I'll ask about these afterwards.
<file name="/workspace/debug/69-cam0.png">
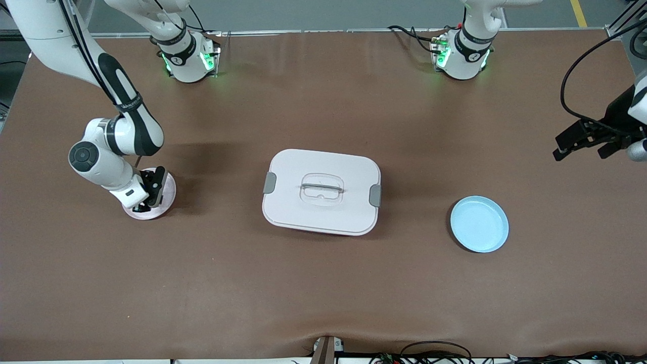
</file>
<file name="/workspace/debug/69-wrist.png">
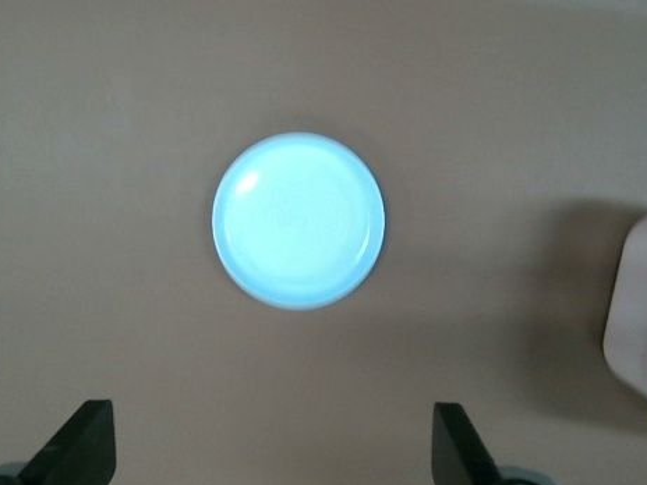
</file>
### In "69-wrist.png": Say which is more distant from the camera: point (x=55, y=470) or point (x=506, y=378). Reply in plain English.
Depth comparison of point (x=55, y=470) and point (x=506, y=378): the farther is point (x=506, y=378).

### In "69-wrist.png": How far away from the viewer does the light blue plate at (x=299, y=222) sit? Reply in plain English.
The light blue plate at (x=299, y=222) appears at a camera distance of 0.596 metres.

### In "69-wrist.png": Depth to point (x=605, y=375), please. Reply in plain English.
Relative to the camera, point (x=605, y=375) sits at a depth of 0.634 metres.

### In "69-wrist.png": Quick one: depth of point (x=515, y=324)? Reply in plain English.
In camera coordinates, point (x=515, y=324) has a depth of 0.624 metres.

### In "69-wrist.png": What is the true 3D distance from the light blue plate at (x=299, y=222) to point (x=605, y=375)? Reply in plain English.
Straight-line distance, the light blue plate at (x=299, y=222) to point (x=605, y=375): 0.396 metres.

